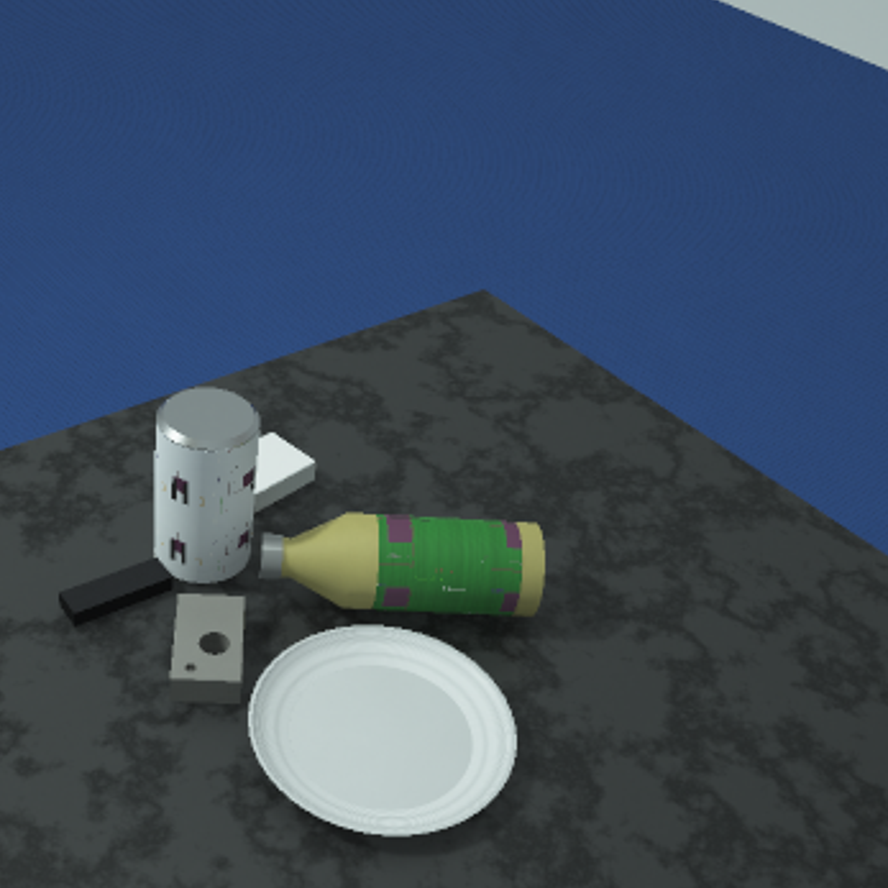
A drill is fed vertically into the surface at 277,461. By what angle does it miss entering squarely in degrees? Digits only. 1
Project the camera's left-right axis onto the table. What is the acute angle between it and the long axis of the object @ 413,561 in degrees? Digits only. 6
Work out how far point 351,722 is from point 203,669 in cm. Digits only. 9.7
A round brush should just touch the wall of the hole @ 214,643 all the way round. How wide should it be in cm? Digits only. 1.9
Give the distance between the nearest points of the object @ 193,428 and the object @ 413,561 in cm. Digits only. 1.0
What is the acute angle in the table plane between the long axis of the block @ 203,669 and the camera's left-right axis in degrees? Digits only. 84
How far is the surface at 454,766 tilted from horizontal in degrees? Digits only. 1
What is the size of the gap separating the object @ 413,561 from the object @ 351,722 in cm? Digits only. 1.4
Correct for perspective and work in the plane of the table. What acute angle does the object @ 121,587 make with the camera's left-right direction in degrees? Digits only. 39
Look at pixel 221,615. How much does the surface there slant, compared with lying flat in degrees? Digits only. 0
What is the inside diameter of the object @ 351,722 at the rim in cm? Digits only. 15.8
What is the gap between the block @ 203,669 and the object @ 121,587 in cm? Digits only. 2.3
